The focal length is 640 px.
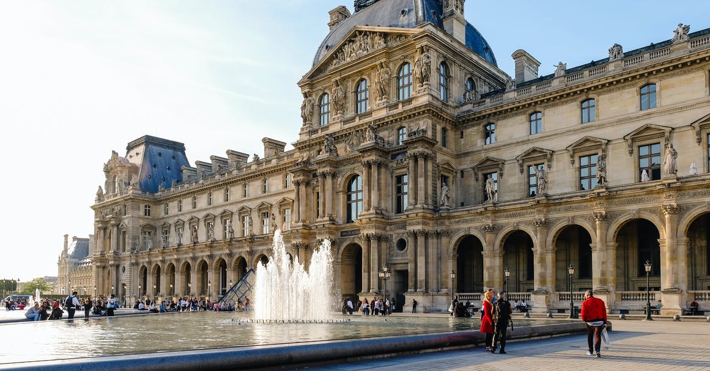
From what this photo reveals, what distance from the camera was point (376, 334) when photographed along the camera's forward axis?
1944 centimetres

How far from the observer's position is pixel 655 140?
126ft

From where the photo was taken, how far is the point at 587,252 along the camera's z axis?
137 feet

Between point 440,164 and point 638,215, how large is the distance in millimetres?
14676

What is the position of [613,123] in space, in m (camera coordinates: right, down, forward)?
(16.23, -3.91, 40.38)

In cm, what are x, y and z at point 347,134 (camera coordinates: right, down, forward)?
(-64, -412, 5163)

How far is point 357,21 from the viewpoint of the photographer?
5537cm

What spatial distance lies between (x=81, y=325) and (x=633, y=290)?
99.5ft

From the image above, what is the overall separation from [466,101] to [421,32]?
21.5ft

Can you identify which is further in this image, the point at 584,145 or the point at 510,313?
the point at 584,145

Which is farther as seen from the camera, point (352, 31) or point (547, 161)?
point (352, 31)

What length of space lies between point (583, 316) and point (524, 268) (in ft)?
93.7

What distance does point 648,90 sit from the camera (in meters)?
39.3

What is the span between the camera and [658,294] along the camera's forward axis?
114 ft

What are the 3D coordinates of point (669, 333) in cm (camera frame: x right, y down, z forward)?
(1125, 530, 2303)

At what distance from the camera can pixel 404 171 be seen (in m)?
47.3

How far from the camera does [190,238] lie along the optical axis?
77285 mm

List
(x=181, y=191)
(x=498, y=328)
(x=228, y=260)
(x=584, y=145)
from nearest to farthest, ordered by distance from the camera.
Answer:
1. (x=498, y=328)
2. (x=584, y=145)
3. (x=228, y=260)
4. (x=181, y=191)

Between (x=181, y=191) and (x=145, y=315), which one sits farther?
(x=181, y=191)

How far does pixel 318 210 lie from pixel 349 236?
4422mm

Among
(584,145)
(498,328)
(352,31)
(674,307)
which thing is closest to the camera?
(498,328)

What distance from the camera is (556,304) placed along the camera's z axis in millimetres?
39082

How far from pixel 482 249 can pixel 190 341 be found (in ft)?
105
